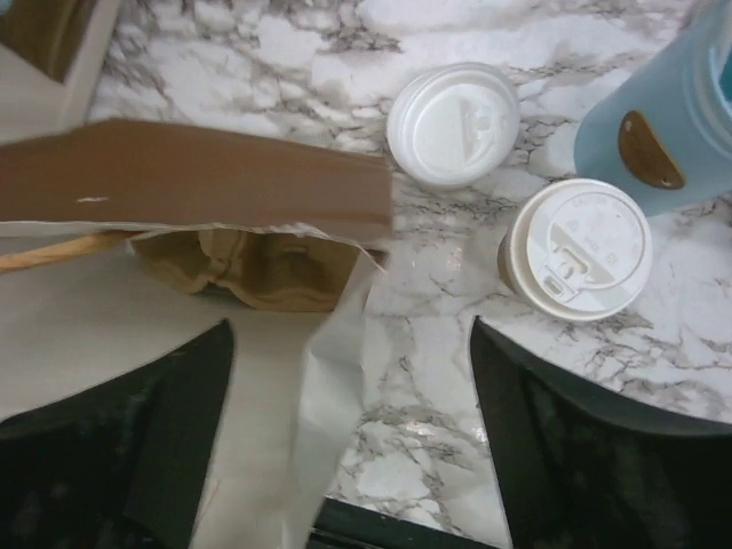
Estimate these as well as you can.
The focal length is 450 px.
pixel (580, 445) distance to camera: 2.9in
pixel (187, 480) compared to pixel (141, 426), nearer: pixel (141, 426)
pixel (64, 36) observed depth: 13.8in
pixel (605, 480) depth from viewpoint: 2.6in
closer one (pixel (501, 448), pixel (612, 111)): pixel (501, 448)
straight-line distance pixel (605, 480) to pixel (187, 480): 3.8in
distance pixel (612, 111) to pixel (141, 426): 13.6in
